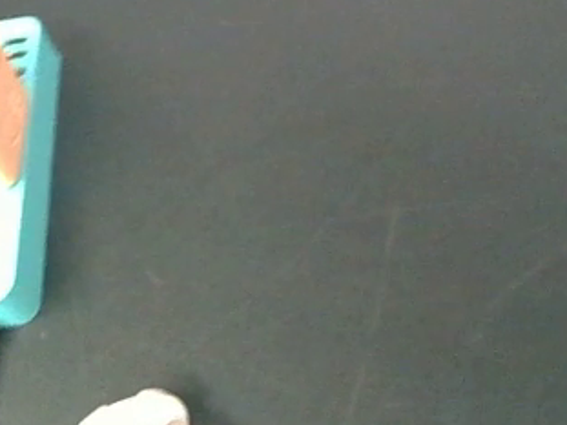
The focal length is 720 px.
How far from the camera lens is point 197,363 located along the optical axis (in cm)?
31.4

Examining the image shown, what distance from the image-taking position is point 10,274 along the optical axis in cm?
30.5

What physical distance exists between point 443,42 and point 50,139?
21.2 centimetres

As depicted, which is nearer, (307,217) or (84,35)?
(307,217)

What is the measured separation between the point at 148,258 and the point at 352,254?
3.72 inches

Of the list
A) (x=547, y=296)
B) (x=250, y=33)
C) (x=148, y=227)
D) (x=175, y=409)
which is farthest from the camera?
(x=250, y=33)

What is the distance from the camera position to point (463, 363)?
1.002 feet

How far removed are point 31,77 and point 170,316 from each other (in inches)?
5.47

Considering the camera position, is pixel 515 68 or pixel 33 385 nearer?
pixel 33 385

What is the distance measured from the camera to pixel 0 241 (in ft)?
1.022

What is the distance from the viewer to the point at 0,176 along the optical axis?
30.6 cm

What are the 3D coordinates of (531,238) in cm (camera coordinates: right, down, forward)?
(10.9, 1.0, 32.5)

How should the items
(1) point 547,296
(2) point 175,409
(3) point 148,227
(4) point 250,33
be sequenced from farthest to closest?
(4) point 250,33
(3) point 148,227
(1) point 547,296
(2) point 175,409

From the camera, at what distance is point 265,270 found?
0.329 metres

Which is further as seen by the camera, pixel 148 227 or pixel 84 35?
pixel 84 35

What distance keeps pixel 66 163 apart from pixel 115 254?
6.0 centimetres

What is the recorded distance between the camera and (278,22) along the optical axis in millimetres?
389

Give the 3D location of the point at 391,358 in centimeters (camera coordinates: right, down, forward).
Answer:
(4.4, 6.0, 30.9)

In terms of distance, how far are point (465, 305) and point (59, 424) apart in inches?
7.07

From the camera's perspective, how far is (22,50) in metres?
0.356

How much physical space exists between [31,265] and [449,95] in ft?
0.713

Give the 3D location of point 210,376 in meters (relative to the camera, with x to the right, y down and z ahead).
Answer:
(-0.031, 0.069, 0.311)

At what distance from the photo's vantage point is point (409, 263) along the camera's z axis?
1.066ft
